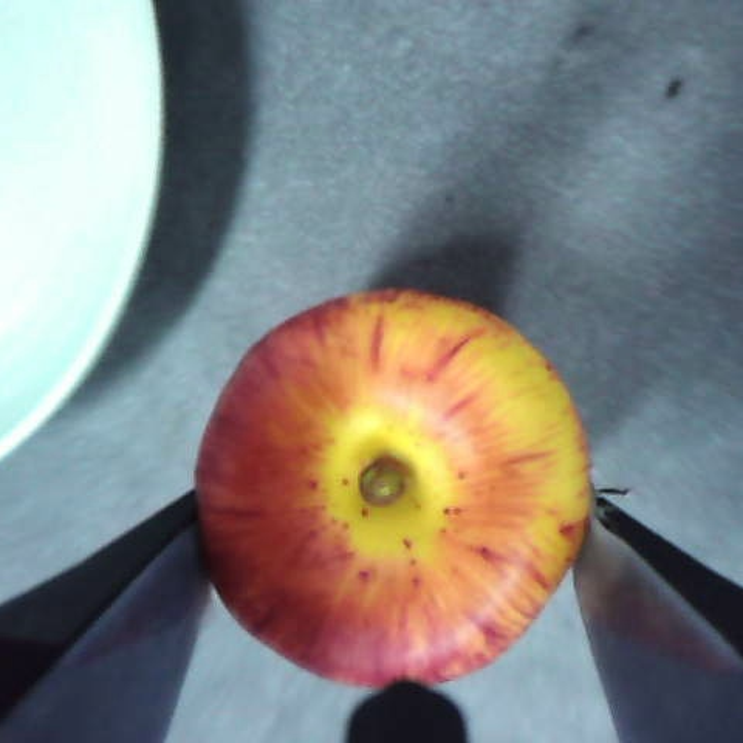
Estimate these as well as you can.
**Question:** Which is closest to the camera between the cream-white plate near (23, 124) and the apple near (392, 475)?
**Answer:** apple

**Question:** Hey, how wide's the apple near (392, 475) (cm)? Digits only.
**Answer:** 6.5

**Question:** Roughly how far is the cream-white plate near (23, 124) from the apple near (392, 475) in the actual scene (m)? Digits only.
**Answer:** 0.128

